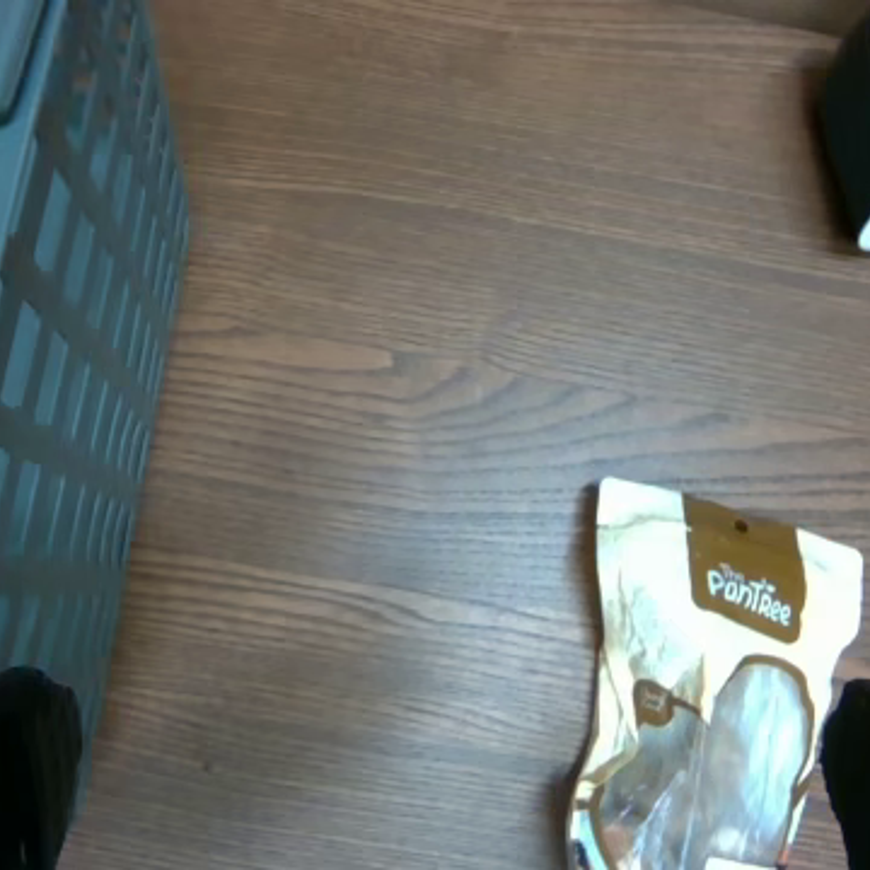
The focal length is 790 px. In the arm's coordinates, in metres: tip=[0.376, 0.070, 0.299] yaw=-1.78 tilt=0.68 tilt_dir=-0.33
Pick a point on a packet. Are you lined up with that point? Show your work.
Packet: pixel (726, 588)
Going straight down, the gripper lands at: (378, 635)
Offset right in the image ≈ 0.162 m
Offset up in the image ≈ 0.024 m
Image right, in the arm's axes = (cos(yaw), sin(yaw)) = (cos(-1.78), sin(-1.78)) = (-0.208, -0.978)
Image up, in the arm's axes = (-sin(yaw), cos(yaw)) = (0.978, -0.208)
Move = offset right × image right + offset up × image up = 0.162 × (-0.208, -0.978) + 0.024 × (0.978, -0.208) = (-0.010, -0.163) m
New position = tip + move = (0.376, 0.070) + (-0.010, -0.163) = (0.366, -0.093) m
Length of the move = √((-0.010)² + (-0.163)²) = 0.163 m
Lined up (within 0.02 m)? 0.163 ≥ 0.02, so no
